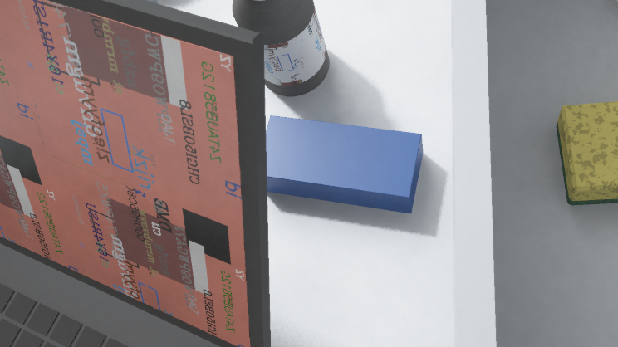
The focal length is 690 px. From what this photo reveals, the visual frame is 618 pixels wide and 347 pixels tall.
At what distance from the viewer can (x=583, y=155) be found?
40.2 cm

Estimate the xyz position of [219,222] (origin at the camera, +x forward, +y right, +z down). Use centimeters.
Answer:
(33.6, -4.4, 2.4)

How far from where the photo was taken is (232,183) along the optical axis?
1.027 feet

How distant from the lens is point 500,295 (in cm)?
40.2

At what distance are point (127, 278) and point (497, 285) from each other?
0.722ft

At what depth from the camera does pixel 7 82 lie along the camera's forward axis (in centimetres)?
34.9

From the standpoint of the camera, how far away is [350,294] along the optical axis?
42.1 centimetres

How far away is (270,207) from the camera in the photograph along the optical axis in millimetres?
456

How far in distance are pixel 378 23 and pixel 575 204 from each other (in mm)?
189

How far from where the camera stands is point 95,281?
43.6cm

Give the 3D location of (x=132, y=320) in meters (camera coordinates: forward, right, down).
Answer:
(0.428, -0.110, 0.092)

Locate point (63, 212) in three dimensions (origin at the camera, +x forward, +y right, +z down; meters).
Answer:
(0.401, -0.144, 0.023)

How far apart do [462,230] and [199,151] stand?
0.410 feet

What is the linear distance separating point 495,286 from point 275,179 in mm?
149

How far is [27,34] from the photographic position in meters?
0.32

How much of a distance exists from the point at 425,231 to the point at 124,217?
0.18m

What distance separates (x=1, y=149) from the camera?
0.39m
